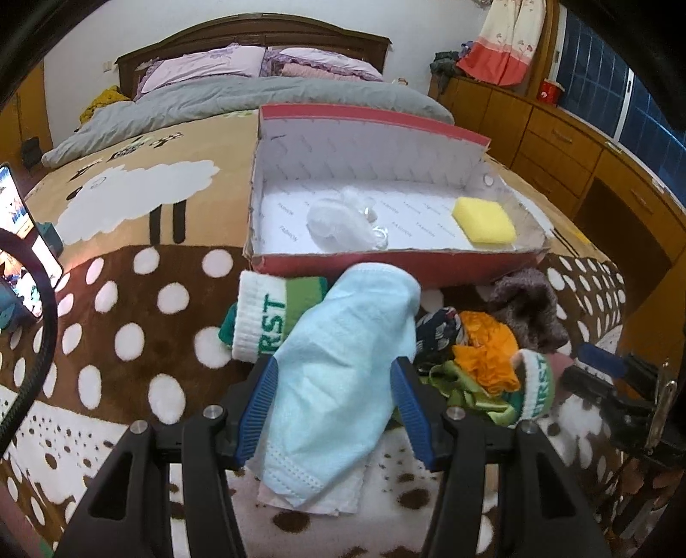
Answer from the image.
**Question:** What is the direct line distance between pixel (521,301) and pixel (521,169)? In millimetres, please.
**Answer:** Approximately 1551 mm.

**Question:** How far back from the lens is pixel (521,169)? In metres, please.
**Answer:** Looks like 1.124 m.

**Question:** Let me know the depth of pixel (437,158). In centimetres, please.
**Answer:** Pixel (437,158) sits about 27.4 cm away.

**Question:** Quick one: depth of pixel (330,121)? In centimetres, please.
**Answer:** Roughly 22.3 cm.

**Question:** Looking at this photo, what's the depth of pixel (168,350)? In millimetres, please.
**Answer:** Estimated at 143 mm.

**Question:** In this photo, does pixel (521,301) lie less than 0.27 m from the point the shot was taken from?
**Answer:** yes

